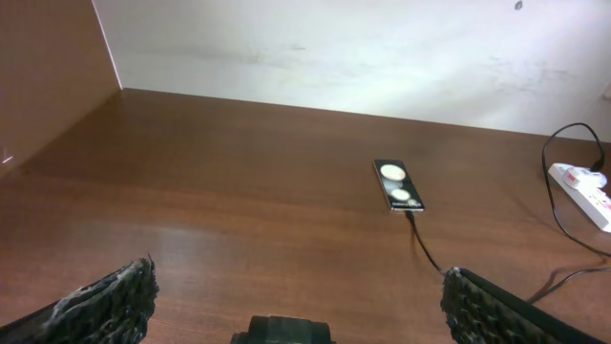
> Need depth of the pale wall at (363, 48) from the camera.
(A) 81.8 cm
(B) 114.6 cm
(A) 81.8 cm
> Need depth of the spot at (280, 259) from the camera.
(A) 49.3 cm
(B) 105.8 cm
(A) 49.3 cm
> Need depth of the spot at (280, 98) from the camera.
(A) 60.4 cm
(B) 39.9 cm
(C) 91.5 cm
(C) 91.5 cm
> Need depth of the spot at (401, 239) from the camera.
(A) 55.3 cm
(B) 27.2 cm
(A) 55.3 cm
> Need depth of the spot at (184, 193) from the camera.
(A) 58.9 cm
(B) 183.0 cm
(C) 322.4 cm
(D) 103.8 cm
(A) 58.9 cm
> Need depth of the spot at (495, 228) from the camera.
(A) 59.9 cm
(B) 17.9 cm
(C) 32.8 cm
(A) 59.9 cm
